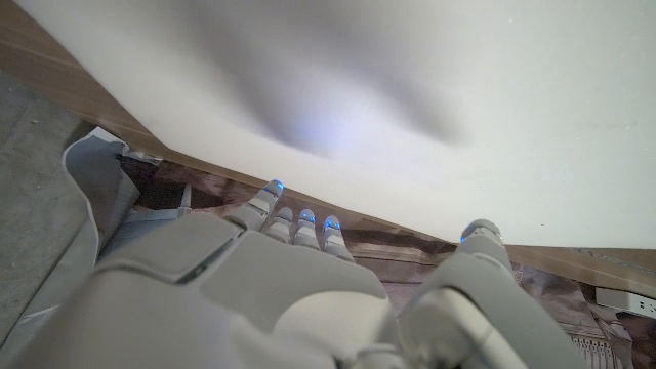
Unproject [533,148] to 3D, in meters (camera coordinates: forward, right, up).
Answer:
(0.156, 0.138, 0.028)

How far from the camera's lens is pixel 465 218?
32.4 cm

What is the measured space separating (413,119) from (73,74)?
36.8cm

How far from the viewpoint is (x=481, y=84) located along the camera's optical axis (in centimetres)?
12.1

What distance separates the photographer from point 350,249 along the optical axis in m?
0.555

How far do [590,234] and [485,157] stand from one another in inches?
8.52

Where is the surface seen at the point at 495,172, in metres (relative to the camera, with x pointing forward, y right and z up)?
(0.196, 0.141, 0.016)

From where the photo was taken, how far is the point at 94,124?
0.410 m

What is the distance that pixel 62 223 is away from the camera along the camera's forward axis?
16.49 inches

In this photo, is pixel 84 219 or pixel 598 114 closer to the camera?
pixel 598 114

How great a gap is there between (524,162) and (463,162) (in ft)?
0.131

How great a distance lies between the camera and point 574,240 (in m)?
0.297

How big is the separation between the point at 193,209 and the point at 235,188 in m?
0.104

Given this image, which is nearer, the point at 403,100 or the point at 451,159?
the point at 403,100

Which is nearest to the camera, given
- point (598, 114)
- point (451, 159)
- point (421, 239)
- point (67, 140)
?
point (598, 114)

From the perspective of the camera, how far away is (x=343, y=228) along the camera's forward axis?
584 millimetres

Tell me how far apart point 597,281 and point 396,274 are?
545mm

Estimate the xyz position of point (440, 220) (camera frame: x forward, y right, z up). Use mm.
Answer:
(368, 175, -42)

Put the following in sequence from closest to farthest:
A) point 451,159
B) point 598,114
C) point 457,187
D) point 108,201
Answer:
1. point 598,114
2. point 451,159
3. point 457,187
4. point 108,201

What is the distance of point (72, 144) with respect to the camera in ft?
1.291

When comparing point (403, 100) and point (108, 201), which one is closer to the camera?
point (403, 100)

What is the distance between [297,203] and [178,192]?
0.921ft

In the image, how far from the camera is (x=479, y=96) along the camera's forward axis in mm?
129
